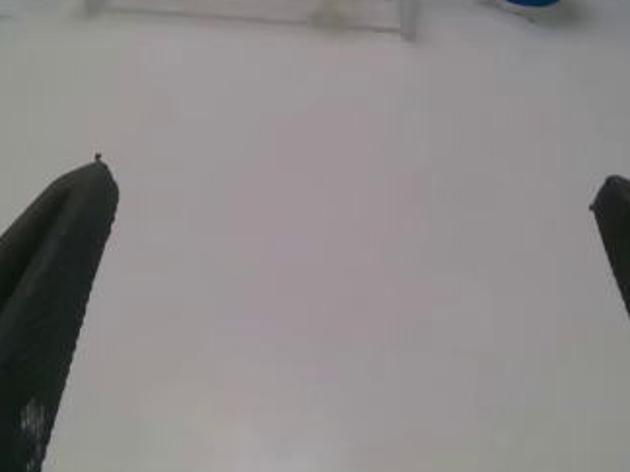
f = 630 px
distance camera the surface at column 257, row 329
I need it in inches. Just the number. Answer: 11
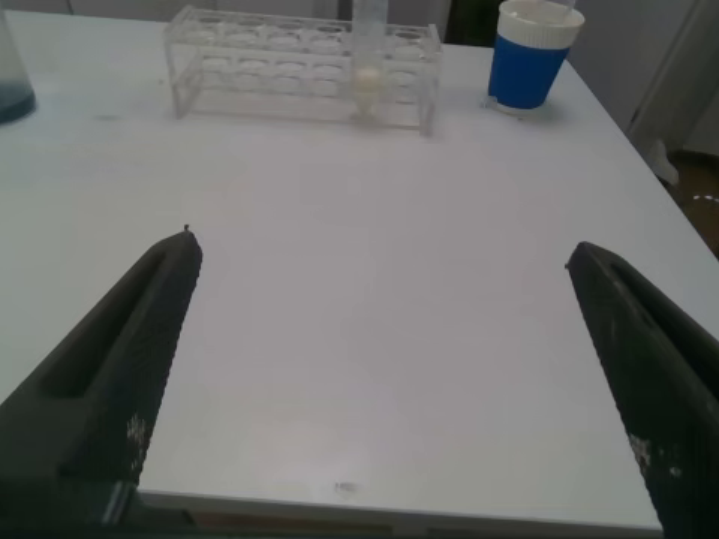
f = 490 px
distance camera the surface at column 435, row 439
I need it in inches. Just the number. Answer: 9
